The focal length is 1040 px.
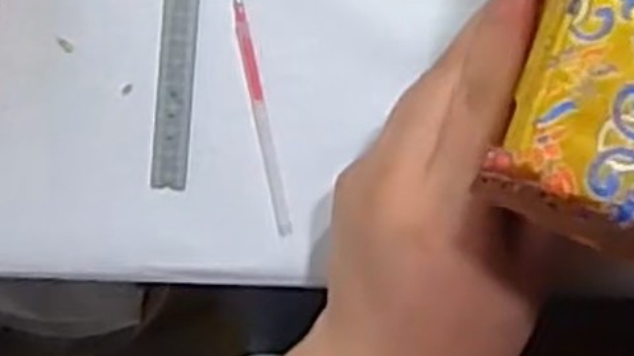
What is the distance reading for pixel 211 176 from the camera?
449 millimetres

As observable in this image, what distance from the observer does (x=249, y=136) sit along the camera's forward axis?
0.445 meters

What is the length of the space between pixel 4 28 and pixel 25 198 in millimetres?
76

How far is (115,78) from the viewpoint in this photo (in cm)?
44.9

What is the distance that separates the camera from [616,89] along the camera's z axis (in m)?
0.249

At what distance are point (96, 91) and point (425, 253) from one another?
18.6 cm

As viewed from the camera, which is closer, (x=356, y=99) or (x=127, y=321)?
(x=356, y=99)

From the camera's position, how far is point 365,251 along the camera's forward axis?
360 mm

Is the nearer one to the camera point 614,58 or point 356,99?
point 614,58

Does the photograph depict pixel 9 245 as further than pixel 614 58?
Yes

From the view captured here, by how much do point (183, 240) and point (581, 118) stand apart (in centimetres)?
24.0

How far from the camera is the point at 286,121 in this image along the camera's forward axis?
0.443 metres

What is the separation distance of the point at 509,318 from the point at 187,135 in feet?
0.540

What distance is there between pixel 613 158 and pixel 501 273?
4.10 inches

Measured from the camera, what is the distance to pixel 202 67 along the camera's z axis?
444 millimetres

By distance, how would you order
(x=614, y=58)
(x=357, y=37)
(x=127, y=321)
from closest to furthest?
(x=614, y=58) < (x=357, y=37) < (x=127, y=321)

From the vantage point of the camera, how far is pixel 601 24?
0.810ft

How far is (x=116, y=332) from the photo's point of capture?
3.091 feet

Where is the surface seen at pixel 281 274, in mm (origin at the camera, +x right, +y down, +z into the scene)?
(-16, 41, 450)

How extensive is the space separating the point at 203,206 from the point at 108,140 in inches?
1.99

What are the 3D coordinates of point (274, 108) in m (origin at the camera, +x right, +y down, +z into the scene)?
(-0.018, -0.030, 0.442)

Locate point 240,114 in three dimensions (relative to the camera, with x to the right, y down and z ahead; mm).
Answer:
(-33, -27, 445)

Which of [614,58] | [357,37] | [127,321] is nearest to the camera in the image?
[614,58]
